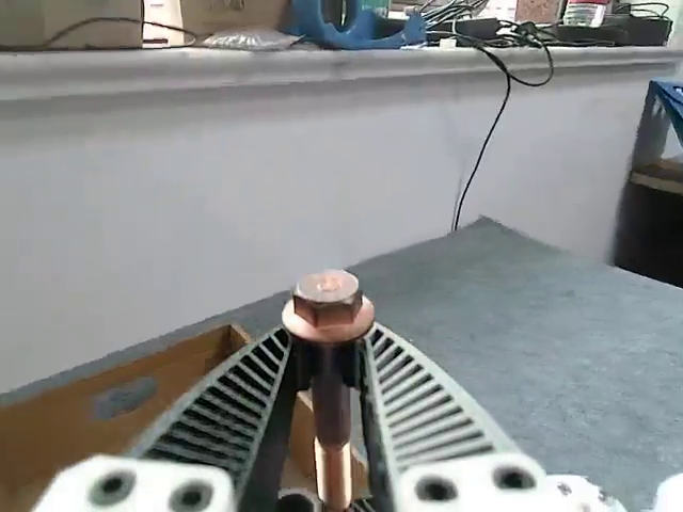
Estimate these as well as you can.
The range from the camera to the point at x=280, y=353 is 11.4 centimetres.
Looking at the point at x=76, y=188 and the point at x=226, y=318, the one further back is the point at x=226, y=318.
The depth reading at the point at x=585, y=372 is 44.8 centimetres.
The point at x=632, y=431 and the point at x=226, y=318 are 39.9 centimetres apart.
